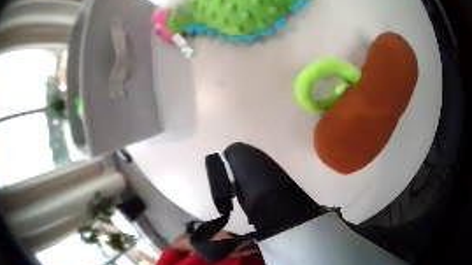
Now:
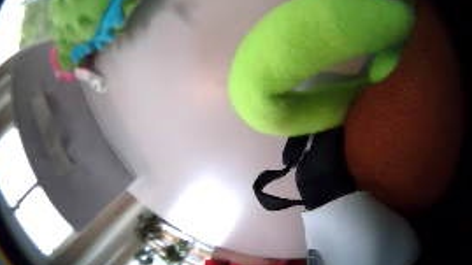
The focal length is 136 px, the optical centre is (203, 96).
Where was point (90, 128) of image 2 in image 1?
[147, 79]
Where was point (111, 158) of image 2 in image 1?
[151, 108]
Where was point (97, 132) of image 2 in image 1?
[150, 84]
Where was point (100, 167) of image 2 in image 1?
[143, 110]
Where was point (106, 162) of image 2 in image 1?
[147, 108]
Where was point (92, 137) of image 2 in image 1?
[145, 86]
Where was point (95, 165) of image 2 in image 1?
[140, 107]
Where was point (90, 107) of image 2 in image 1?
[151, 65]
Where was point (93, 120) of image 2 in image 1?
[151, 75]
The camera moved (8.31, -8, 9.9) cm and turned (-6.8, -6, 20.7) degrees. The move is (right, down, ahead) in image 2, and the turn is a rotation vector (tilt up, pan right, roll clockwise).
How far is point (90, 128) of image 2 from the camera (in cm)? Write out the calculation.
In image 1: (147, 79)
Lens distortion: too large to triangulate
Depth by eye: about 17.4 cm
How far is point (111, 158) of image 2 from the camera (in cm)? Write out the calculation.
In image 1: (151, 108)
Lens distortion: too large to triangulate
Depth by eye: about 18.5 cm
